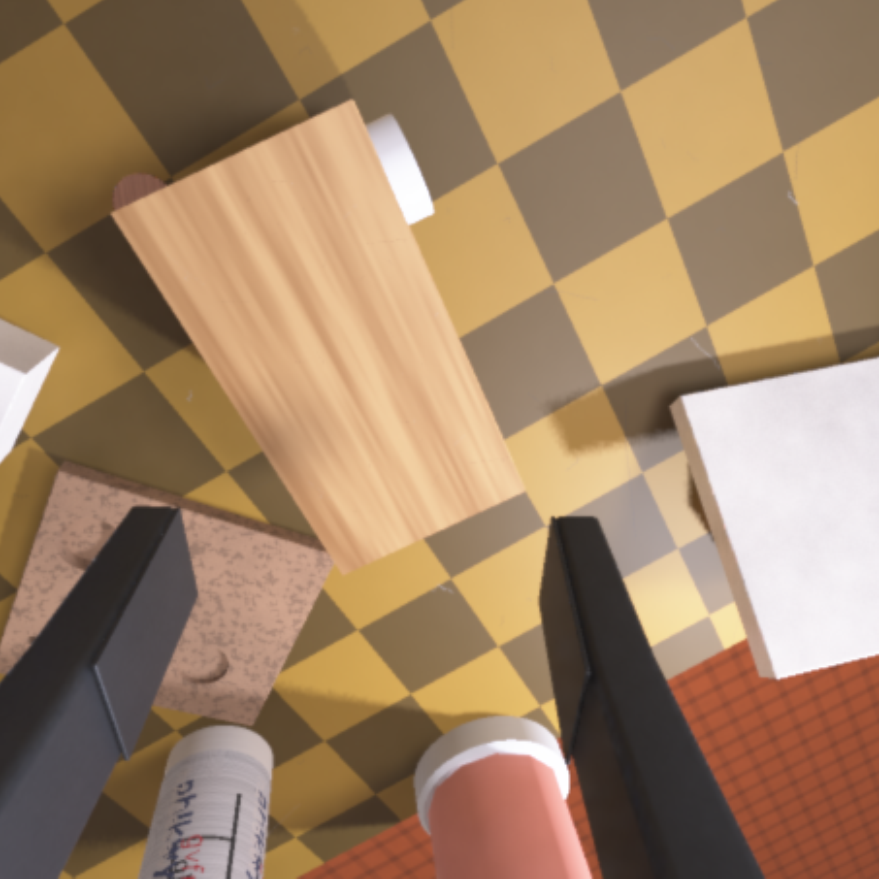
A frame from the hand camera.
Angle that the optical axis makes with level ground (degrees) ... 63°
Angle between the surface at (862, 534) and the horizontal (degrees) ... 43°
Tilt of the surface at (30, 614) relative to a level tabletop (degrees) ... 0°
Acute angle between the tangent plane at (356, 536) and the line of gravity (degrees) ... 90°
